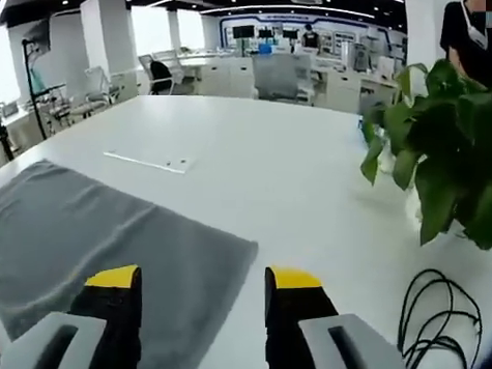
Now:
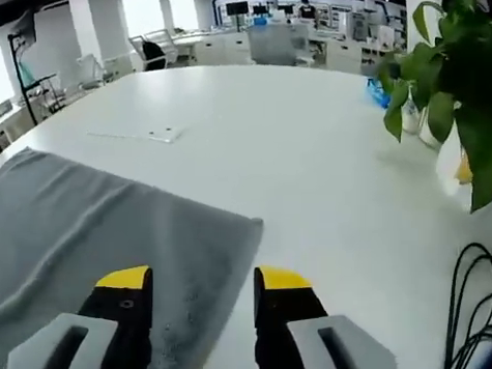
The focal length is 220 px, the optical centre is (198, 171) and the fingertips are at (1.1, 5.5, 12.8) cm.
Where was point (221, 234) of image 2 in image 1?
[225, 253]
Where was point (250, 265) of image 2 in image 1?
[244, 279]
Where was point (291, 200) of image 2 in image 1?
[280, 229]
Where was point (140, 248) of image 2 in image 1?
[161, 262]
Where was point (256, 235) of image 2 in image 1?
[252, 255]
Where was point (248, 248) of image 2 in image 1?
[244, 265]
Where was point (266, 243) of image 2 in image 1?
[260, 261]
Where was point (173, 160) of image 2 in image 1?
[188, 189]
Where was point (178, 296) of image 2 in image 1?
[189, 305]
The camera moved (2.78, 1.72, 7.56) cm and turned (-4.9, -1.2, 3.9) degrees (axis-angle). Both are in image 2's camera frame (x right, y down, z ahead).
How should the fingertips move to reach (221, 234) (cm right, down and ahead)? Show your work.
In image 1: (225, 253)
Lens distortion: too large to triangulate
Depth ≈ 20.7 cm
Right of the camera ≈ 2.2 cm
Down from the camera ≈ 6.2 cm
From the fingertips = (right, down, depth) - fingertips = (2.2, 6.2, 20.7) - (1.1, 5.5, 12.8) = (1.1, 0.7, 7.9) cm
Between the fingers? no
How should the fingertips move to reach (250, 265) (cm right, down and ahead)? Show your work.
In image 1: (244, 279)
Lens distortion: too large to triangulate
Depth ≈ 17.5 cm
Right of the camera ≈ 4.5 cm
Down from the camera ≈ 8.2 cm
From the fingertips = (right, down, depth) - fingertips = (4.5, 8.2, 17.5) - (1.1, 5.5, 12.8) = (3.4, 2.7, 4.7) cm
Between the fingers? no
